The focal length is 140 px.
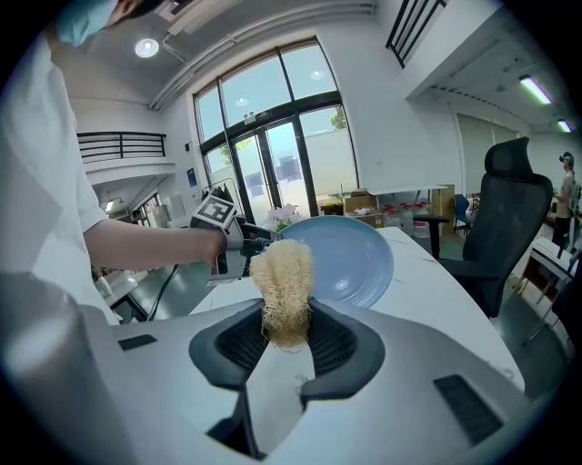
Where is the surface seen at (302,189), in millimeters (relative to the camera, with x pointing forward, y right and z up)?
(2745, 267, 831)

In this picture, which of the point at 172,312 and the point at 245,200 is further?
the point at 245,200

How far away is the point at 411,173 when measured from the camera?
1.830 metres

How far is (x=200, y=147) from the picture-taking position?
2911 millimetres

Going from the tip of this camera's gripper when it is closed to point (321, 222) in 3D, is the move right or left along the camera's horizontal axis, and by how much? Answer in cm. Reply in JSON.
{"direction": "right", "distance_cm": 8.6}

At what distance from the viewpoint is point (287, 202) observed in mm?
2926

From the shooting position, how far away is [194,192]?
310.5 centimetres

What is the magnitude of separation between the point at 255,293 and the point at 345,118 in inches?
121.99

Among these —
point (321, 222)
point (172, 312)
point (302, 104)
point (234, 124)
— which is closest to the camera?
point (321, 222)

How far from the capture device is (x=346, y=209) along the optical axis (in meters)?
2.078

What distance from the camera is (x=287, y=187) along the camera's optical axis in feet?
9.243

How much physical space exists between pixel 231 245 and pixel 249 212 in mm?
3172

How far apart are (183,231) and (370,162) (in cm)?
266.7

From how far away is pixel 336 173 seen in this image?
2498 millimetres

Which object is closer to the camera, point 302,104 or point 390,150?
point 390,150

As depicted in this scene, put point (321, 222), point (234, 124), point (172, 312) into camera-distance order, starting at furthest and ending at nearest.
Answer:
1. point (234, 124)
2. point (172, 312)
3. point (321, 222)

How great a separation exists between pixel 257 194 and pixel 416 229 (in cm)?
310.7

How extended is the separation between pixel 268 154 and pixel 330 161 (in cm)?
128.1

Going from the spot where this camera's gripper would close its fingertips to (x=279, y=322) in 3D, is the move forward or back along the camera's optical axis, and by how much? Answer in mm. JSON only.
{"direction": "back", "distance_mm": 25}

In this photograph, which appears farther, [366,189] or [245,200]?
[245,200]

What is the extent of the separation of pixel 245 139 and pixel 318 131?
1581 mm

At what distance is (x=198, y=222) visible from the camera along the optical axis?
0.719 feet

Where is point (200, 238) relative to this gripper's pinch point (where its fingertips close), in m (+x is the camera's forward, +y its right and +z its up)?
(0.103, -0.144, 0.038)

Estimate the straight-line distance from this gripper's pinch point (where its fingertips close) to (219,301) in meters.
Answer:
0.342

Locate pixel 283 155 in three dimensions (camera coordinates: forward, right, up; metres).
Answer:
(2.614, -0.125, 1.521)

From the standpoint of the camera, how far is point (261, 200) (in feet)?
10.122

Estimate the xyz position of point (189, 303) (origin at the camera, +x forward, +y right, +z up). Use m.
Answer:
(1.564, -1.425, -1.063)
